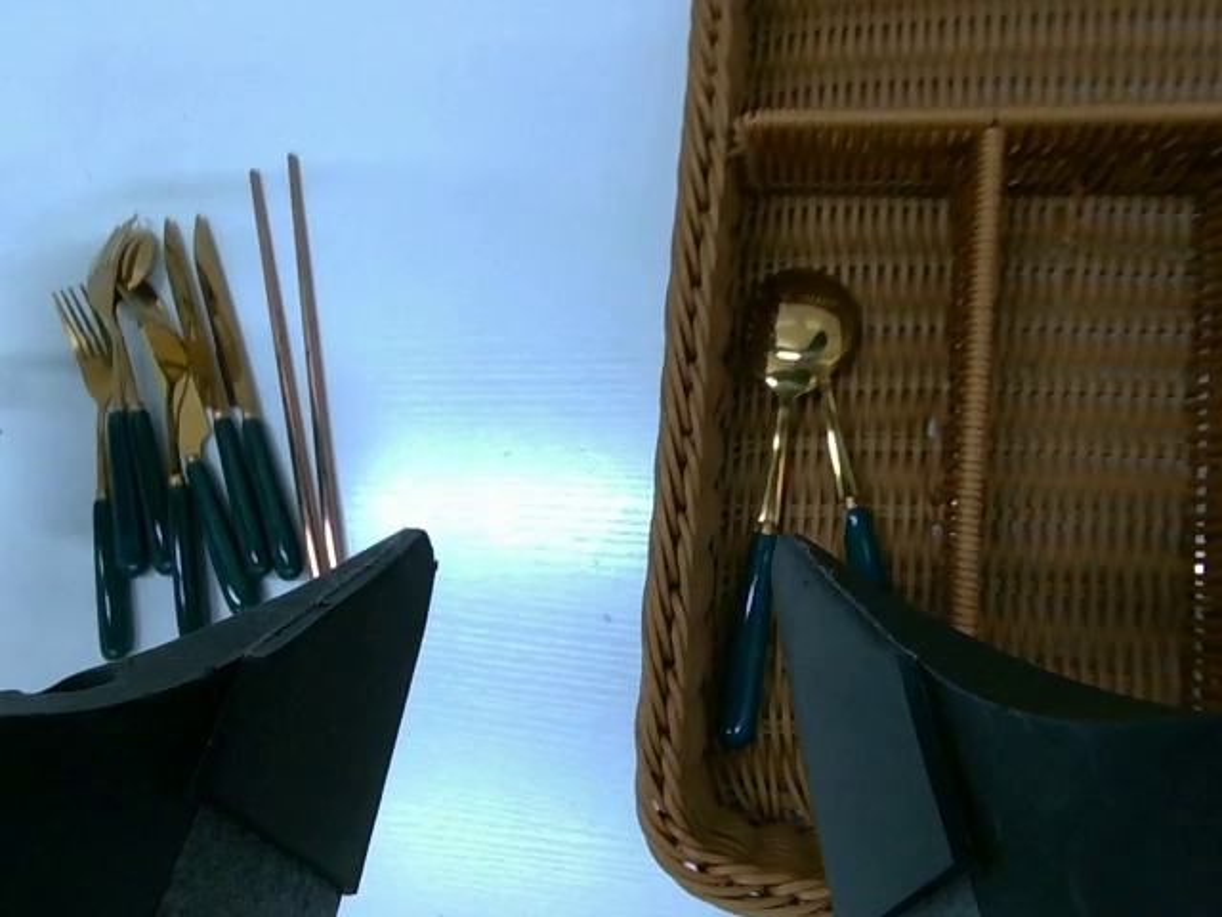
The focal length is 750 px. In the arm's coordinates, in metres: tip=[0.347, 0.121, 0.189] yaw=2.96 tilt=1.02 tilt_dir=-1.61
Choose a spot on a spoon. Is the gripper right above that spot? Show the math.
Spoon: at (808, 333)
Spot straight below the gripper: (689, 551)
Error right in the picture ~ 0.042 m
Error up in the picture ~ 0.087 m
Picture right, in the arm's axes = (cos(yaw), sin(yaw)) = (cos(2.96), sin(2.96)) = (-0.984, 0.181)
Picture up, in the arm's axes = (-sin(yaw), cos(yaw)) = (-0.181, -0.984)
Move = error right * picture right + error up * picture up = 0.042 * (-0.984, 0.181) + 0.087 * (-0.181, -0.984) = (-0.057, -0.078) m
Target = tip + move = (0.347, 0.121) + (-0.057, -0.078) = (0.290, 0.043) m
Distance to move = sqrt((-0.057)**2 + (-0.078)**2) = 0.097 m
Lined up (within 0.02 m)? 0.097 >= 0.02, so no
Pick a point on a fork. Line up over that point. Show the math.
Fork: at (86, 335)
Spot straight below the gripper: (689, 551)
Error right in the picture ~ -0.325 m
Error up in the picture ~ 0.112 m
Picture right, in the arm's axes = (cos(yaw), sin(yaw)) = (cos(2.96), sin(2.96)) = (-0.984, 0.181)
Picture up, in the arm's axes = (-sin(yaw), cos(yaw)) = (-0.181, -0.984)
Move = error right * picture right + error up * picture up = -0.325 * (-0.984, 0.181) + 0.112 * (-0.181, -0.984) = (0.300, -0.169) m
Target = tip + move = (0.347, 0.121) + (0.300, -0.169) = (0.647, -0.048) m
Distance to move = sqrt(0.300**2 + (-0.169)**2) = 0.344 m
Lined up already (within 0.02 m)? 0.344 >= 0.02, so no
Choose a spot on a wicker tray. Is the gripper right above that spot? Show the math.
Wicker tray: at (965, 138)
Spot straight below the gripper: (689, 551)
Error right in the picture ~ 0.099 m
Error up in the picture ~ 0.144 m
Picture right, in the arm's axes = (cos(yaw), sin(yaw)) = (cos(2.96), sin(2.96)) = (-0.984, 0.181)
Picture up, in the arm's axes = (-sin(yaw), cos(yaw)) = (-0.181, -0.984)
Move = error right * picture right + error up * picture up = 0.099 * (-0.984, 0.181) + 0.144 * (-0.181, -0.984) = (-0.123, -0.124) m
Target = tip + move = (0.347, 0.121) + (-0.123, -0.124) = (0.224, -0.003) m
Distance to move = sqrt((-0.123)**2 + (-0.124)**2) = 0.175 m
Lined up (within 0.02 m)? 0.175 >= 0.02, so no
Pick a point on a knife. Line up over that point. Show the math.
Knife: at (235, 373)
Spot straight below the gripper: (689, 551)
Error right in the picture ~ -0.234 m
Error up in the picture ~ 0.087 m
Picture right, in the arm's axes = (cos(yaw), sin(yaw)) = (cos(2.96), sin(2.96)) = (-0.984, 0.181)
Picture up, in the arm's axes = (-sin(yaw), cos(yaw)) = (-0.181, -0.984)
Move = error right * picture right + error up * picture up = -0.234 * (-0.984, 0.181) + 0.087 * (-0.181, -0.984) = (0.215, -0.128) m
Target = tip + move = (0.347, 0.121) + (0.215, -0.128) = (0.562, -0.007) m
Distance to move = sqrt(0.215**2 + (-0.128)**2) = 0.250 m
Lined up already (within 0.02 m)? 0.250 >= 0.02, so no
